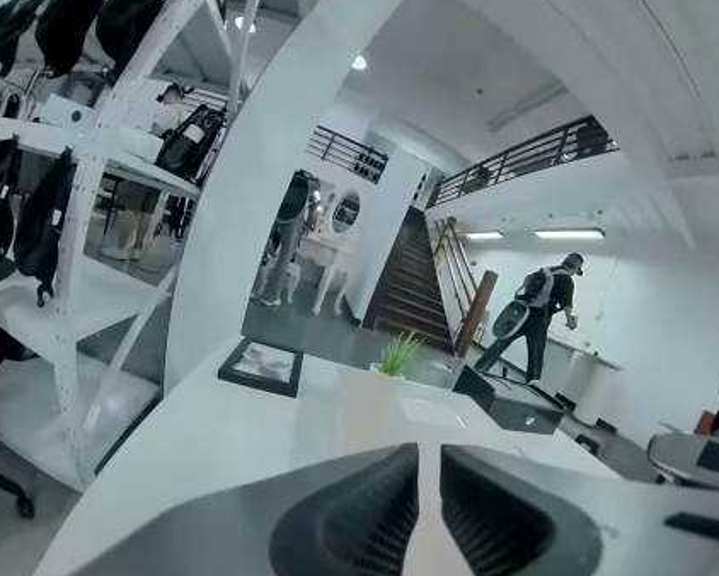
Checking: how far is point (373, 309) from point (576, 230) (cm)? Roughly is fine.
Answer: 297 centimetres
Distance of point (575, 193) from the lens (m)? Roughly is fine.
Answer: 2.43 metres
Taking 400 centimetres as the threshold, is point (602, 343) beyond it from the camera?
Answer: no
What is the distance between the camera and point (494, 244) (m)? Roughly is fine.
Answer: 4.88 metres
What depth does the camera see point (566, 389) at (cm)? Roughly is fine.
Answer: 238 centimetres
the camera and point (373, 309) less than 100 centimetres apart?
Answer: no
